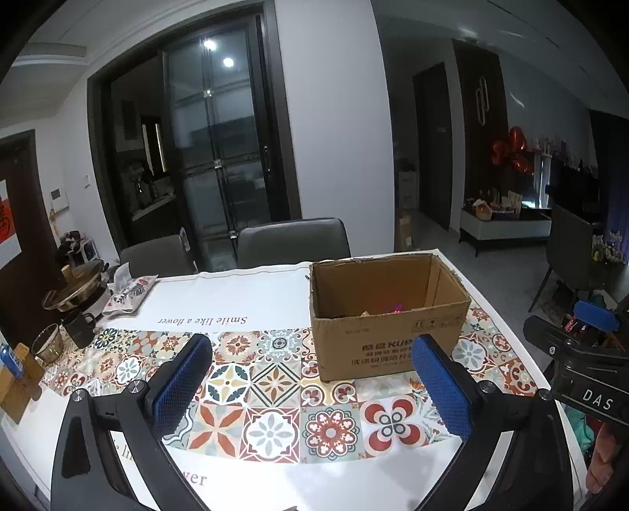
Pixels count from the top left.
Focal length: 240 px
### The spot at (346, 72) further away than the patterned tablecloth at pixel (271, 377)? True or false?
true

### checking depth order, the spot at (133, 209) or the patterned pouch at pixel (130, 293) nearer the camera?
the patterned pouch at pixel (130, 293)

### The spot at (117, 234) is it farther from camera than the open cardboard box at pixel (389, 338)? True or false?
true

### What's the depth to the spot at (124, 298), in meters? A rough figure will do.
0.59 meters

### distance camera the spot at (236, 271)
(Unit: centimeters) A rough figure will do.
77 centimeters

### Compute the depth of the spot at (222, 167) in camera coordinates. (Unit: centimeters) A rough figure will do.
140 centimeters

